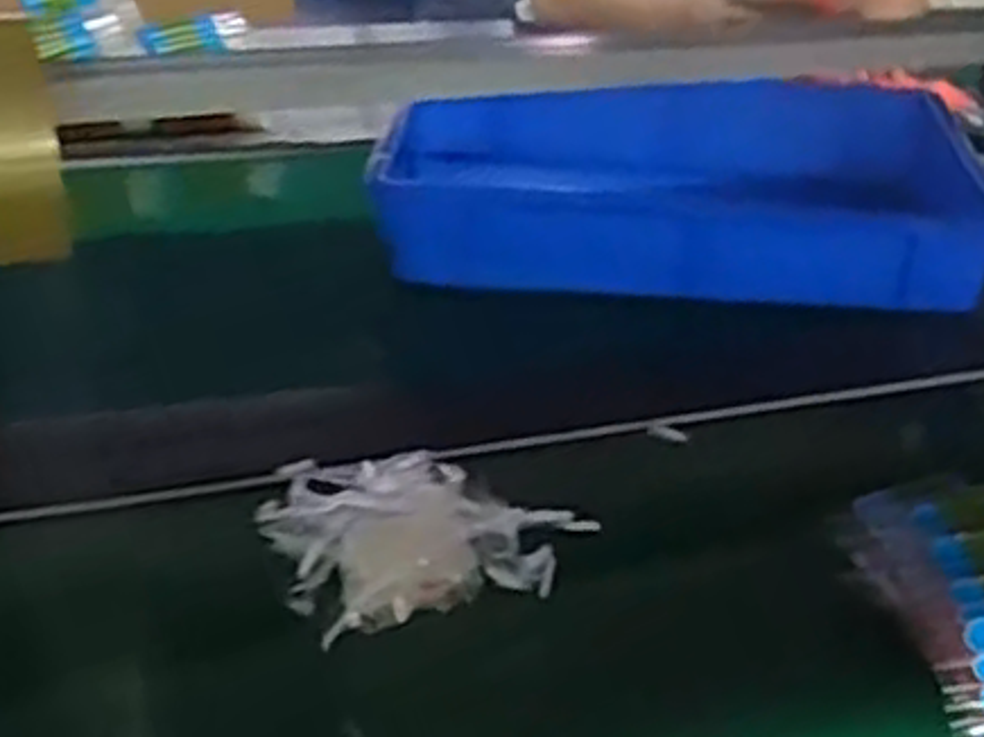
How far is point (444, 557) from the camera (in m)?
0.600
